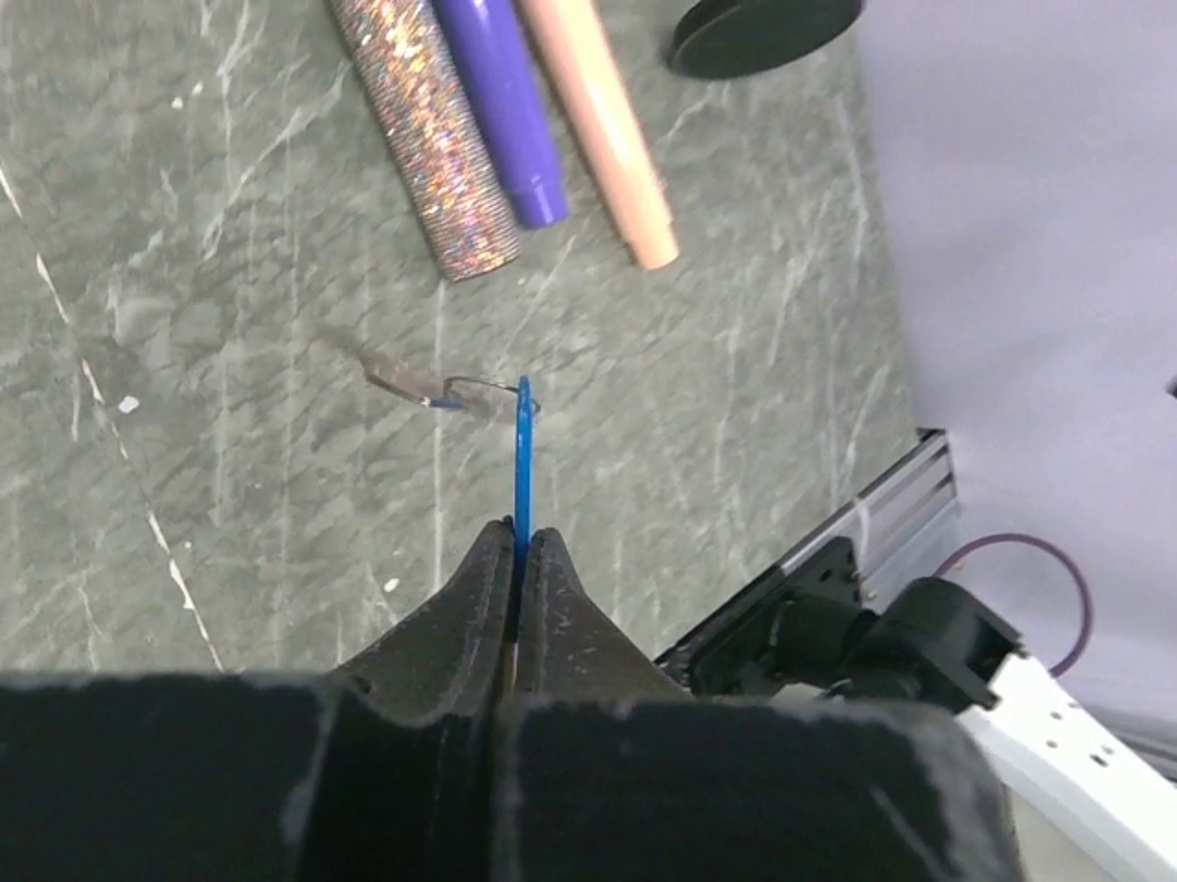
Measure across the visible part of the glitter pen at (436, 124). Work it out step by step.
True span ≈ 3.9 cm
Endpoints: (389, 144), (469, 111)
Apparent span = √((469 - 389)² + (144 - 111)²) = 87 px
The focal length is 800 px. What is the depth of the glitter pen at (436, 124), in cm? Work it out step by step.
Depth = focal length × true span / apparent span = 800 × 3.9 / 87 = 35.9 cm
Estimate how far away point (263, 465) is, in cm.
34.3
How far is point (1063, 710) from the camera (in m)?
0.460
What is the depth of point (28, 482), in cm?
28.9
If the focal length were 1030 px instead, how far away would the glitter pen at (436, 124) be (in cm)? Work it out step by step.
Depth = focal length × true span / apparent span = 1030 × 3.9 / 87 = 46.2 cm
